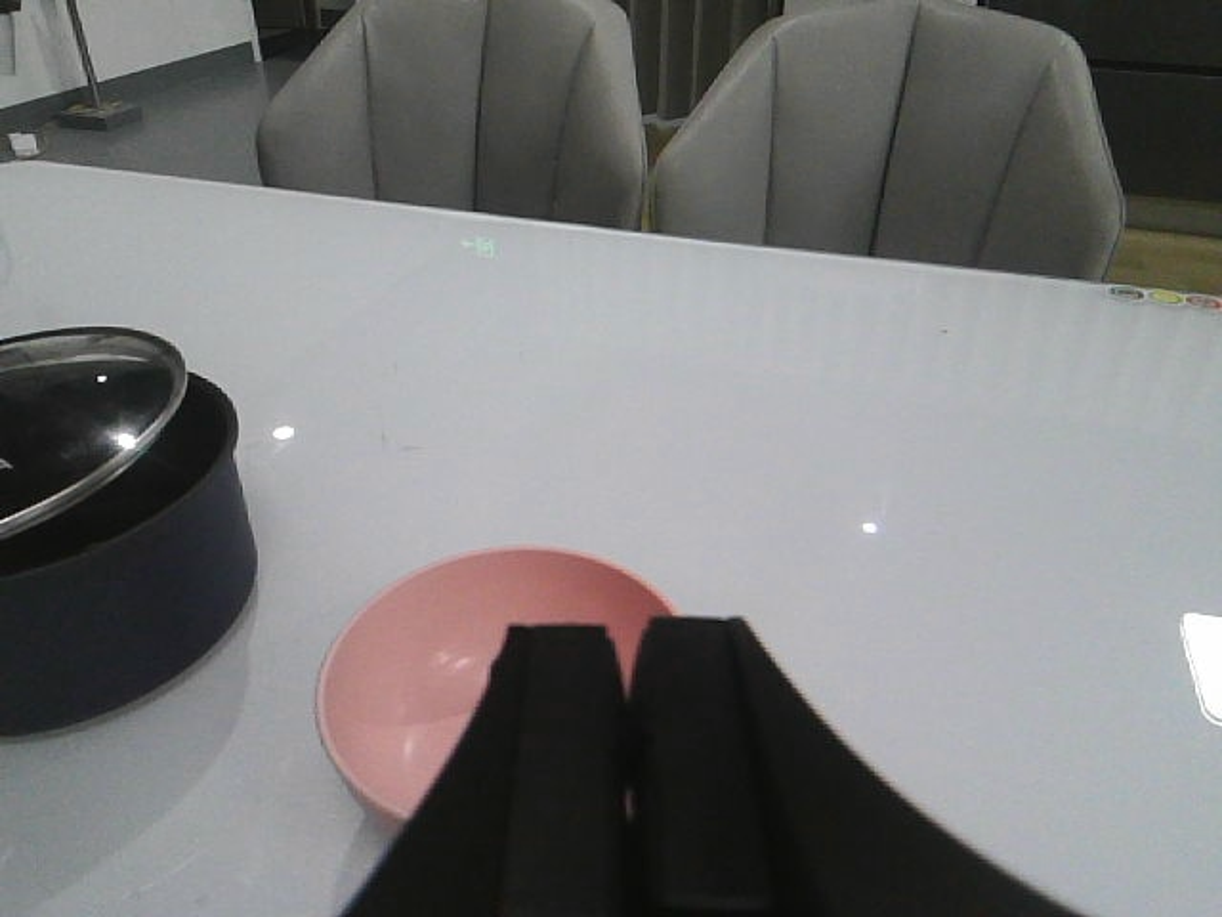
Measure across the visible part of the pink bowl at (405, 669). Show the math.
Actual span ≈ 13.0 cm
Opposite edges: (326, 746), (616, 566)
Span in pixels = sqrt((616 - 326)^2 + (746 - 566)^2) = 341 px
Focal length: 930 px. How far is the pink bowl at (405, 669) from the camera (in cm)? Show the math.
Distance = focal length * actual span / span in pixels = 930 * 13.0 / 341 = 35.5 cm
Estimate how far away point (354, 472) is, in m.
0.54
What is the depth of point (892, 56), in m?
1.00
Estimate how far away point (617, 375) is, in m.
0.64
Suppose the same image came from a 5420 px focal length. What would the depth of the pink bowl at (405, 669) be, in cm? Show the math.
Distance = focal length * actual span / span in pixels = 5420 * 13.0 / 341 = 206.6 cm
